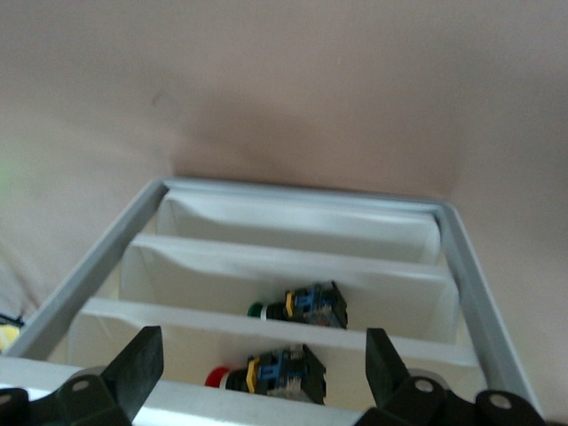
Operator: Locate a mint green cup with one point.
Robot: Not visible.
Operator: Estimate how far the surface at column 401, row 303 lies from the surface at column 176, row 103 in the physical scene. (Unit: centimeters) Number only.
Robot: 25.2
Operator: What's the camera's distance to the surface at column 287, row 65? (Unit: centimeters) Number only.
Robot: 26.2
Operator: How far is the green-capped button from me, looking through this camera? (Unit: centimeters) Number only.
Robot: 26.8
